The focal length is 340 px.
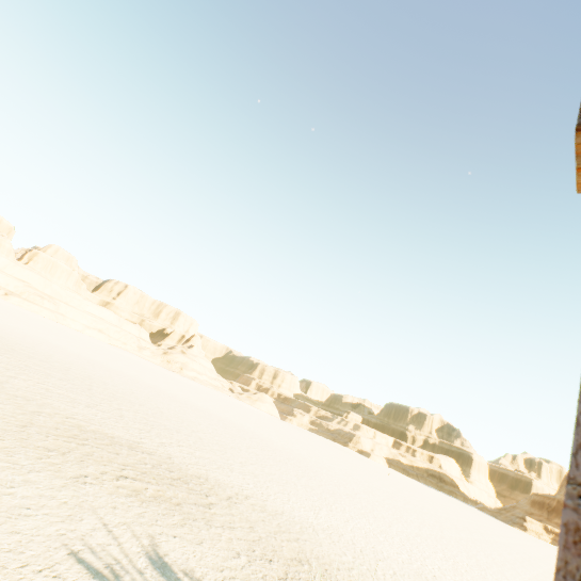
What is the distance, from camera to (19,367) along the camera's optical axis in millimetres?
13198

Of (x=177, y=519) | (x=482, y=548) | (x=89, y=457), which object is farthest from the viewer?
(x=482, y=548)

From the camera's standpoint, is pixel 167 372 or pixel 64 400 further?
pixel 167 372

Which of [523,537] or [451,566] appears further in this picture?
[523,537]

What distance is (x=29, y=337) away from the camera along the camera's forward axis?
25.2 m

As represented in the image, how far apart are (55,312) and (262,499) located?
85026 mm

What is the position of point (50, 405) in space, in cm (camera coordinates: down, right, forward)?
(327, -671, 975)

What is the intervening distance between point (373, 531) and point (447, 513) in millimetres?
28169

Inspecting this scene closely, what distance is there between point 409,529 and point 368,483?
1380 cm

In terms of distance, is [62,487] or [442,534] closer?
[62,487]

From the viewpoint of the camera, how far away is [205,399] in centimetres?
4385

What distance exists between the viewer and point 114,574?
387 cm

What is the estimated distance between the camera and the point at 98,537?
14.6ft

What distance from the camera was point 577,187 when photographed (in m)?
0.76

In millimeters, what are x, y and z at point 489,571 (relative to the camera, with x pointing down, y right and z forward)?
(11410, 8083, 13037)

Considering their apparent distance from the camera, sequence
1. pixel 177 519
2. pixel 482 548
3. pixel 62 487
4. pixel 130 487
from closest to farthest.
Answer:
pixel 62 487, pixel 177 519, pixel 130 487, pixel 482 548

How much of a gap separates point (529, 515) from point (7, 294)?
114m

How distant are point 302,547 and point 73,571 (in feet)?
16.4

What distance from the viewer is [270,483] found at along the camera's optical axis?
11.9m

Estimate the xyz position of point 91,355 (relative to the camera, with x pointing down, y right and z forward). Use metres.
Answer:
(6.35, -19.04, 33.35)

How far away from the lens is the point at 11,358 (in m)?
14.2

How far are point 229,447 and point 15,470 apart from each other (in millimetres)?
11502

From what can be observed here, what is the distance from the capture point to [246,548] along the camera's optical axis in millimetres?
5944
